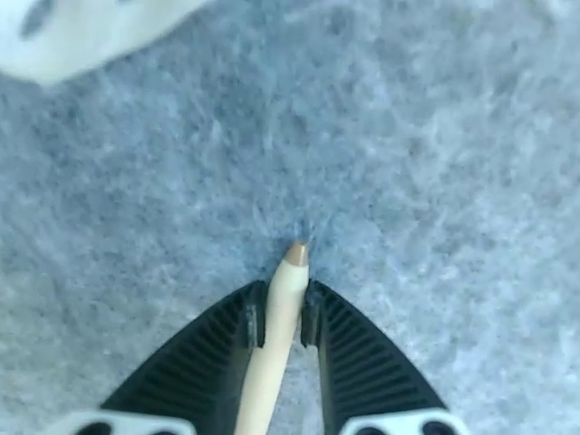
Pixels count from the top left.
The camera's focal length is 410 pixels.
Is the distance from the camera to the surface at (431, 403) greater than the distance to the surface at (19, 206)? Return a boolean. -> false
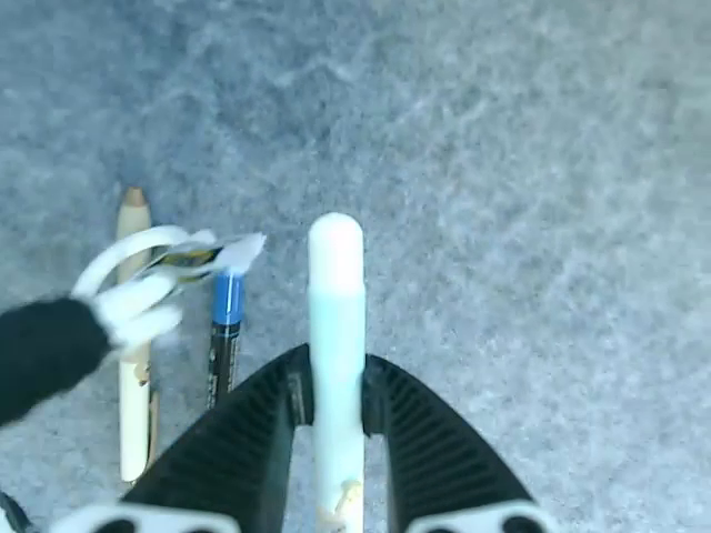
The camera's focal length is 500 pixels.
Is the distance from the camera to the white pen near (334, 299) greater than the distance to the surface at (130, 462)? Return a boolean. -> false
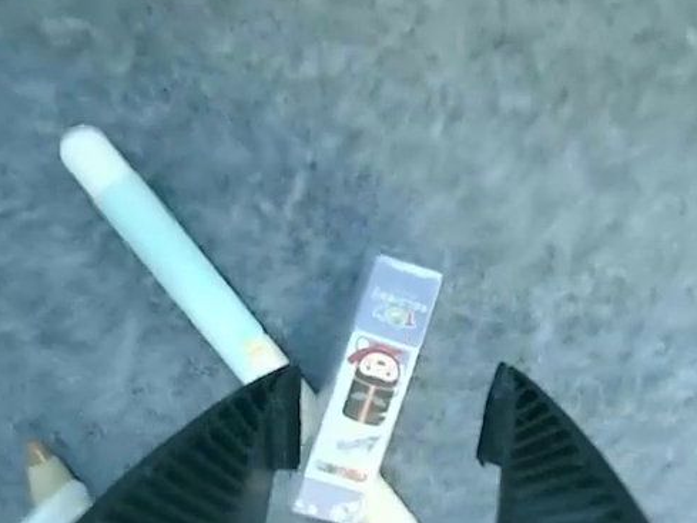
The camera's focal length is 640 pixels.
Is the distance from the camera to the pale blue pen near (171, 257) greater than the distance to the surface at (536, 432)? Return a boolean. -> true
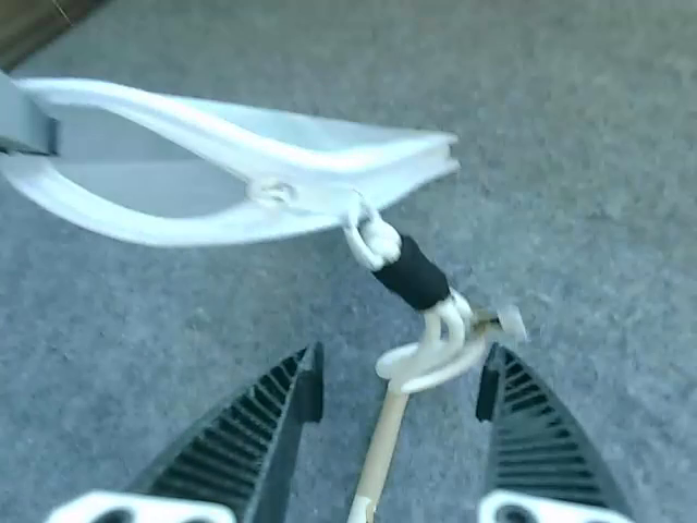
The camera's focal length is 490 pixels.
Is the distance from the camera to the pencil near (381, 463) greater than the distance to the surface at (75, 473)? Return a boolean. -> false
